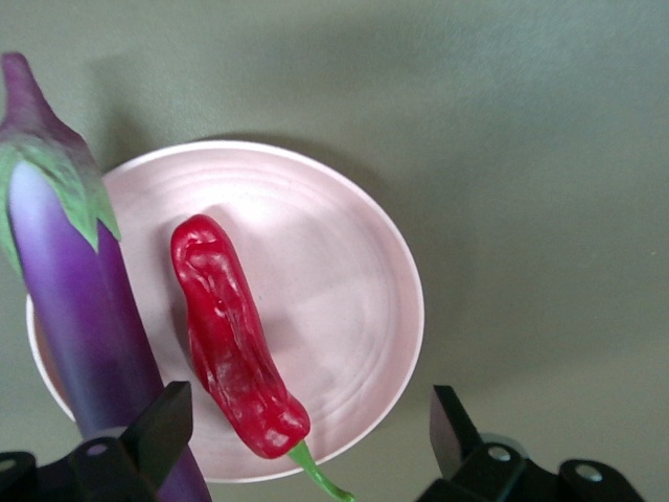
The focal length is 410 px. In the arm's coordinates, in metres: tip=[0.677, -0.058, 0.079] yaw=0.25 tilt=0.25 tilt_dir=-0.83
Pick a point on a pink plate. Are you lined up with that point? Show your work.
Pink plate: at (345, 272)
Spot straight below the gripper: (304, 322)
Offset right in the image ≈ 0.024 m
Offset up in the image ≈ 0.031 m
Image right, in the arm's axes = (cos(yaw), sin(yaw)) = (cos(0.25), sin(0.25)) = (0.969, 0.247)
Image up, in the arm's axes = (-sin(yaw), cos(yaw)) = (-0.247, 0.969)
Move = offset right × image right + offset up × image up = 0.024 × (0.969, 0.247) + 0.031 × (-0.247, 0.969) = (0.016, 0.036) m
New position = tip + move = (0.677, -0.058) + (0.016, 0.036) = (0.693, -0.022) m
Length of the move = √(0.016² + 0.036²) = 0.039 m
Lined up (within 0.02 m)? 0.039 ≥ 0.02, so no
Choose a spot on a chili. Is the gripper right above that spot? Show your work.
Chili: at (232, 339)
Spot straight below the gripper: (304, 322)
Offset right in the image ≈ -0.037 m
Offset up in the image ≈ 0.008 m (measured in the arm's xy plane; from this camera angle, the point appears below the landing spot)
Image right, in the arm's axes = (cos(yaw), sin(yaw)) = (cos(0.25), sin(0.25)) = (0.969, 0.247)
Image up, in the arm's axes = (-sin(yaw), cos(yaw)) = (-0.247, 0.969)
Move = offset right × image right + offset up × image up = -0.037 × (0.969, 0.247) + 0.008 × (-0.247, 0.969) = (-0.038, -0.001) m
New position = tip + move = (0.677, -0.058) + (-0.038, -0.001) = (0.639, -0.059) m
Length of the move = √((-0.038)² + (-0.001)²) = 0.038 m
Lined up (within 0.02 m)? 0.038 ≥ 0.02, so no
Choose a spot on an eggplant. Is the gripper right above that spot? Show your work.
Eggplant: at (73, 294)
Spot straight below the gripper: (304, 322)
Offset right in the image ≈ -0.090 m
Offset up in the image ≈ 0.050 m
Image right, in the arm's axes = (cos(yaw), sin(yaw)) = (cos(0.25), sin(0.25)) = (0.969, 0.247)
Image up, in the arm's axes = (-sin(yaw), cos(yaw)) = (-0.247, 0.969)
Move = offset right × image right + offset up × image up = -0.090 × (0.969, 0.247) + 0.050 × (-0.247, 0.969) = (-0.100, 0.026) m
New position = tip + move = (0.677, -0.058) + (-0.100, 0.026) = (0.577, -0.032) m
Length of the move = √((-0.100)² + 0.026²) = 0.103 m
Lined up (within 0.02 m)? 0.103 ≥ 0.02, so no
